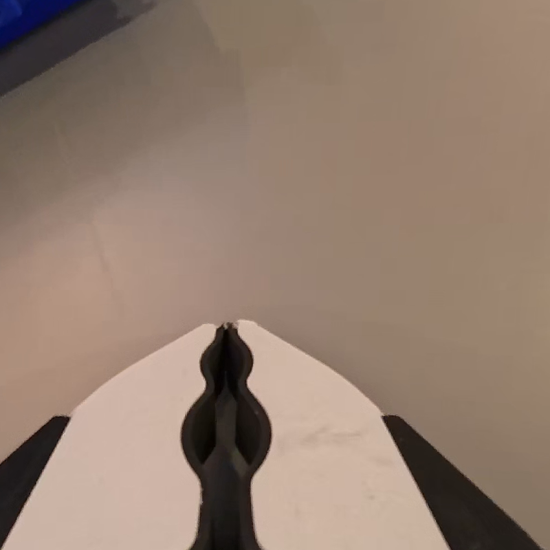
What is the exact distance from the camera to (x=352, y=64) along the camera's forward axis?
16.8 cm

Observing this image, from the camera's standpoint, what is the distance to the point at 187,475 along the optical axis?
2.99 inches

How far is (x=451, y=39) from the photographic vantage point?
170 mm

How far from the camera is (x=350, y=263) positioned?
151 millimetres

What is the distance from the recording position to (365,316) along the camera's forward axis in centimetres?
14.6

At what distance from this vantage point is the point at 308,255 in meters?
0.151
